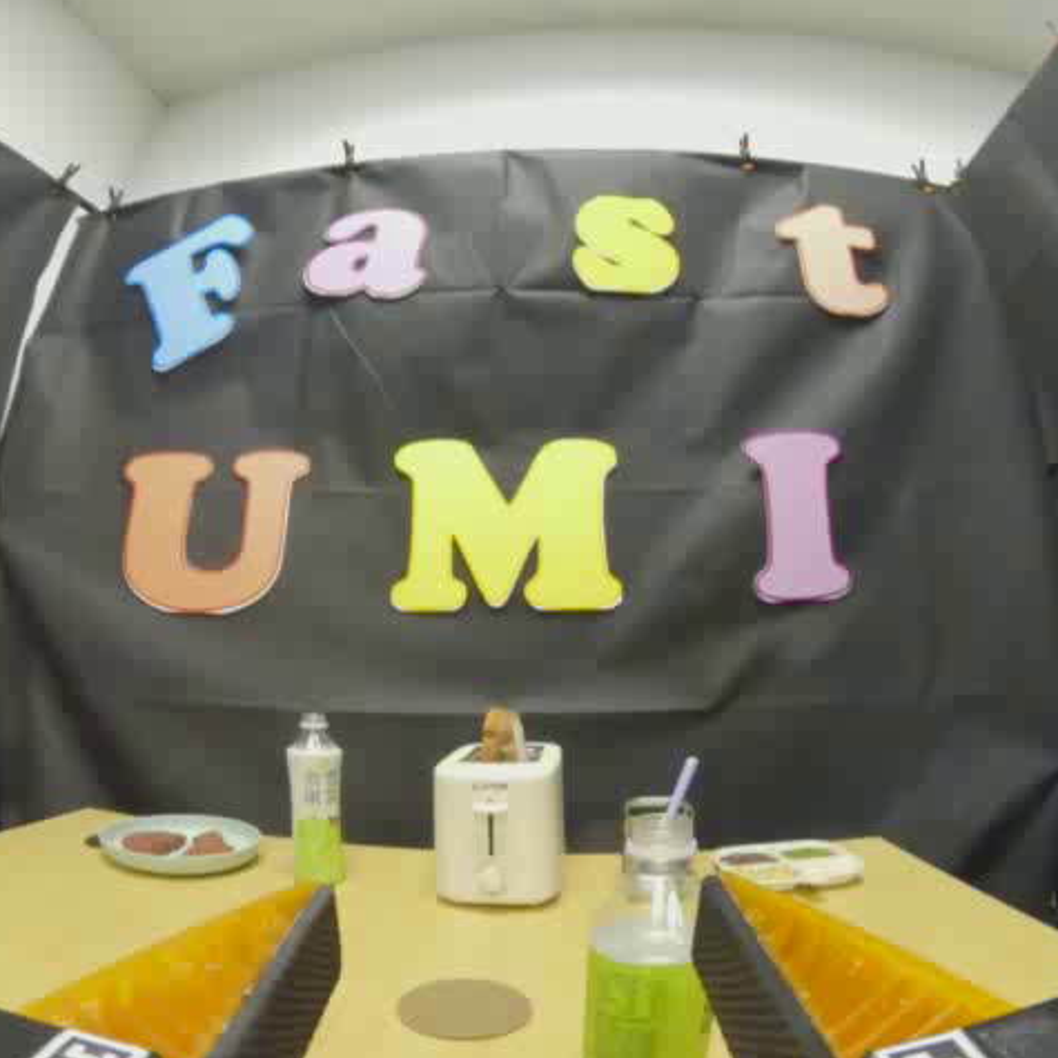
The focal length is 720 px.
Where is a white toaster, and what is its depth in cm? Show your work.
Position in the image: (500, 827)
Edges: (435, 824), (564, 824)
Apparent size = 564 − 435 = 129 px
True size ≈ 12.5 cm
Distance = focal length × true size ÷ apparent size = 720 × 12.5 ÷ 129 = 69.8 cm
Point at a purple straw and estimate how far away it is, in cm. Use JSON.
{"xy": [684, 782], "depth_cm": 79.2}
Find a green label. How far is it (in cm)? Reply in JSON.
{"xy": [647, 1007], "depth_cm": 24.8}
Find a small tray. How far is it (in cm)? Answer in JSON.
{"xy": [789, 869], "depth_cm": 66.4}
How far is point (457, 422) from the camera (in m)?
1.071
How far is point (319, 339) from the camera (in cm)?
110.0
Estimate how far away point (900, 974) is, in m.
0.090
